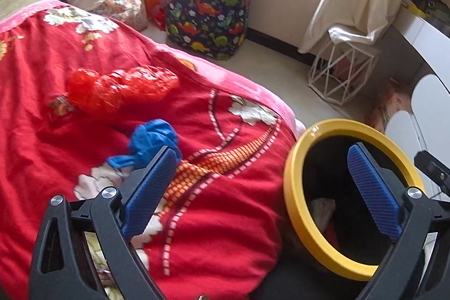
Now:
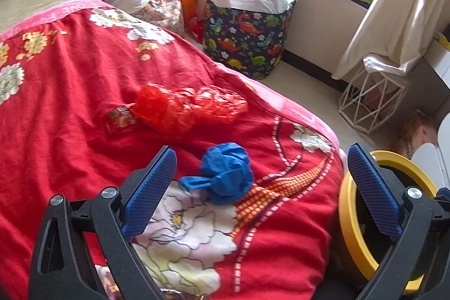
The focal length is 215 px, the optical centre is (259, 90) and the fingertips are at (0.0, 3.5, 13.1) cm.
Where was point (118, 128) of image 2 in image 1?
[58, 117]
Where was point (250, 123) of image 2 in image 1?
[184, 99]
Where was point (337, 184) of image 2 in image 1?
[283, 157]
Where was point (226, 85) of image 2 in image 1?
[159, 64]
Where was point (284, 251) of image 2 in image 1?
[217, 232]
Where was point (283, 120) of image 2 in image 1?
[219, 93]
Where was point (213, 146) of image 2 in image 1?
[141, 124]
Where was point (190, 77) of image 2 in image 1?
[127, 60]
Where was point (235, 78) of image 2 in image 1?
[168, 55]
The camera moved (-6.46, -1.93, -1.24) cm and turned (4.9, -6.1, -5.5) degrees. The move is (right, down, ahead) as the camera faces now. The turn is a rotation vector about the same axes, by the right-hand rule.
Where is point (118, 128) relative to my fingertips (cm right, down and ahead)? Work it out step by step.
In image 1: (58, 117)
Lens distortion: too large to triangulate
Depth by eye ≈ 21.1 cm
Right of the camera ≈ -16.6 cm
Down from the camera ≈ 4.5 cm
From the fingertips = (right, down, depth) - fingertips = (-16.6, 4.5, 21.1) - (0.0, 3.5, 13.1) = (-16.6, 1.0, 8.0) cm
Would the fingertips close on that exact spot? no
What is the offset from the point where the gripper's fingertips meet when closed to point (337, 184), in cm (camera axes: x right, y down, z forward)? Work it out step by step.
In image 1: (283, 157)
Lens distortion: too large to triangulate
Depth by eye ≈ 29.2 cm
Right of the camera ≈ 12.1 cm
Down from the camera ≈ 14.4 cm
From the fingertips = (right, down, depth) - fingertips = (12.1, 14.4, 29.2) - (0.0, 3.5, 13.1) = (12.1, 10.9, 16.1) cm
Would the fingertips close on that exact spot? no
